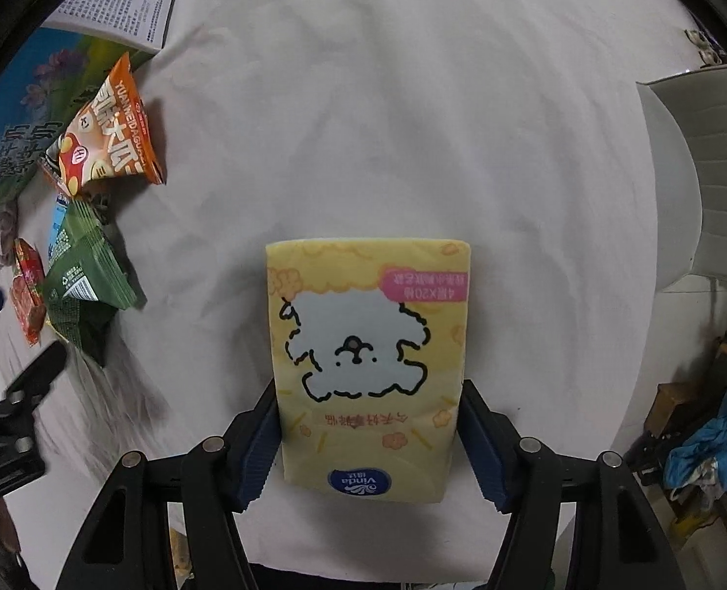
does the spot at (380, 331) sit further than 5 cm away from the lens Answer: Yes.
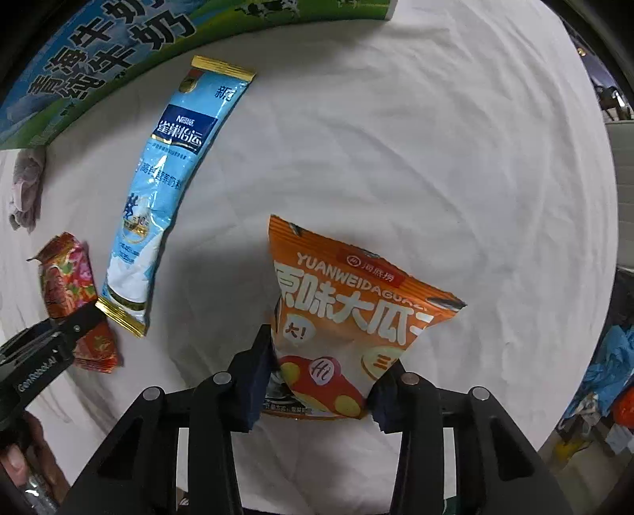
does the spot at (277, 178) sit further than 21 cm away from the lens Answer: No.
